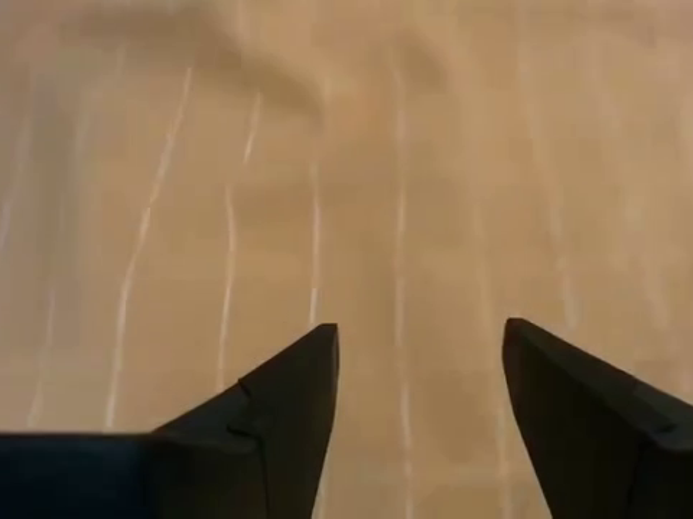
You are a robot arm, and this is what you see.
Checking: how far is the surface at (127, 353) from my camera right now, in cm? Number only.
16.3

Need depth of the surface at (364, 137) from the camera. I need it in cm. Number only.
18.7

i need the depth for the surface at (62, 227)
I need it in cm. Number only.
18.2

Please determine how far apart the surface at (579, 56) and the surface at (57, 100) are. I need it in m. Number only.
0.221

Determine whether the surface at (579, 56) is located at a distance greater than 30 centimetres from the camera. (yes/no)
No

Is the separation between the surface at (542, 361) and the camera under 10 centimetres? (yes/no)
Yes

